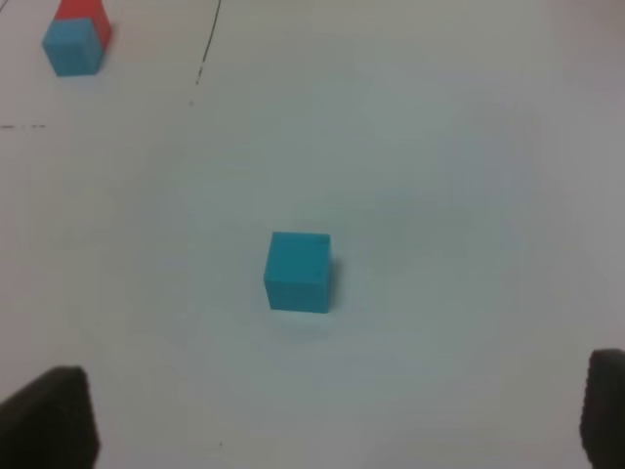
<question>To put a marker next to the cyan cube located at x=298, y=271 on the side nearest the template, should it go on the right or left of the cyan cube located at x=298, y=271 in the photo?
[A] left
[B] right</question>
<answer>[A]</answer>
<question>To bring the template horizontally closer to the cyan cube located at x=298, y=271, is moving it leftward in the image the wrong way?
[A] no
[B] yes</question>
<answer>[B]</answer>
